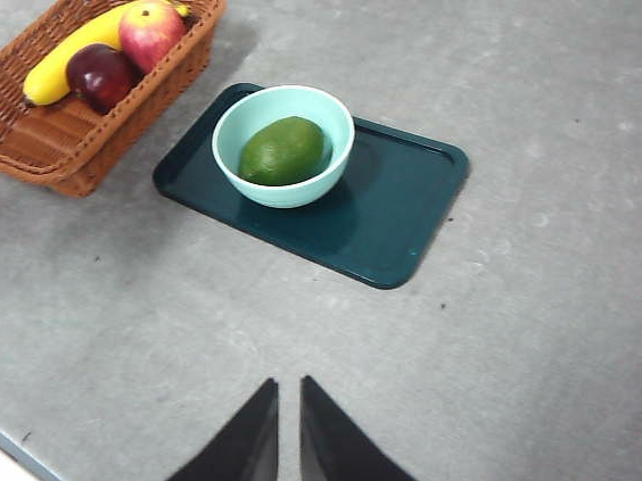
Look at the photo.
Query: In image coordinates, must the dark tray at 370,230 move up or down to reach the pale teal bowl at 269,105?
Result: Up.
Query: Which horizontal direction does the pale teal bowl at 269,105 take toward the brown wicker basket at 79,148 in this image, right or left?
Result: Left.
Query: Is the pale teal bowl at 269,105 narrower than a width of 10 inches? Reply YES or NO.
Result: YES.
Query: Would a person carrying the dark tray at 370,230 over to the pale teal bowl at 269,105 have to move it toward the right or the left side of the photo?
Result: Left.
